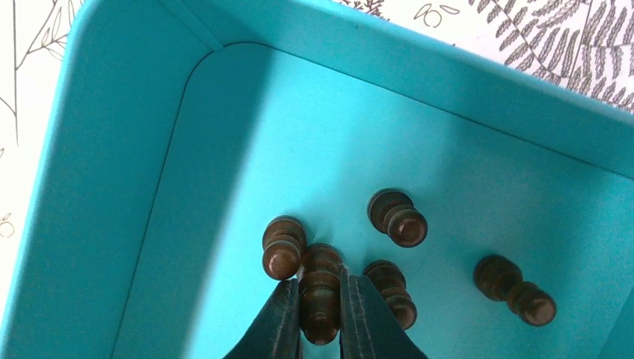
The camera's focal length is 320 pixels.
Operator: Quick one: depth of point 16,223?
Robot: 4.5in
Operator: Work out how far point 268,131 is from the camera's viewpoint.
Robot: 4.4in
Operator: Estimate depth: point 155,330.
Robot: 4.7in
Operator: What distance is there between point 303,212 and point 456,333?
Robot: 3.1in
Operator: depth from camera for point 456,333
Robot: 4.9in
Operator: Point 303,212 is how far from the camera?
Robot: 4.5in
